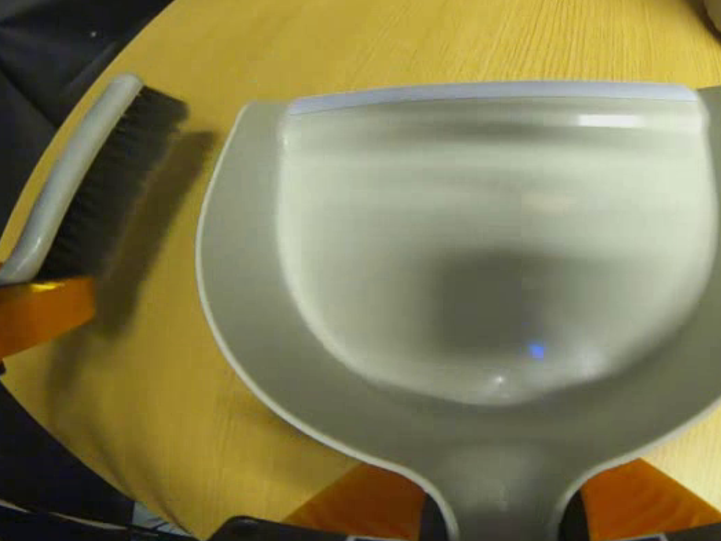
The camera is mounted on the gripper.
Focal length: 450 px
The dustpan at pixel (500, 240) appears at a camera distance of 0.164 m.
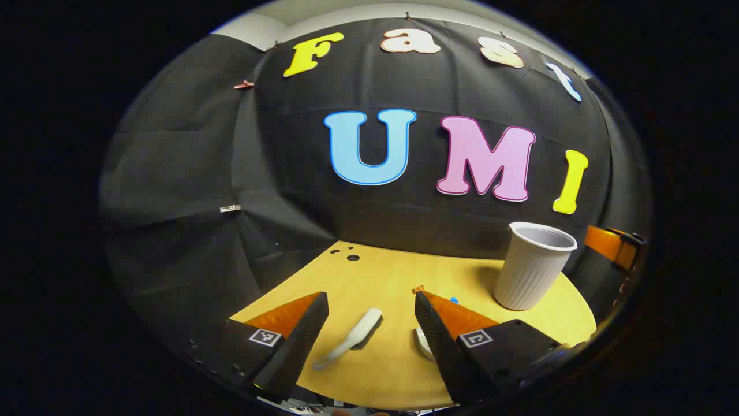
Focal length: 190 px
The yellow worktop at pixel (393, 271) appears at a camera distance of 0.649 m.
